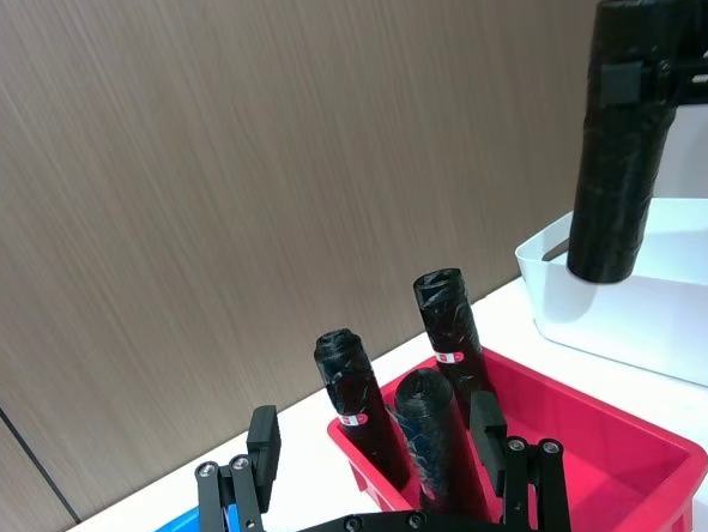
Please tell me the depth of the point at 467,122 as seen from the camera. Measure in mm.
Roughly 641 mm.
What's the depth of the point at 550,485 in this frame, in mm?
It's roughly 150 mm from the lens.
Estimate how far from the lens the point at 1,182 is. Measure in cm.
Looks like 43.2 cm.
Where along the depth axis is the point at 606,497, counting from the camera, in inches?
About 14.2 in.
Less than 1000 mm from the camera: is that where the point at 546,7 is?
yes
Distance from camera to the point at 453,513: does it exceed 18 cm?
yes
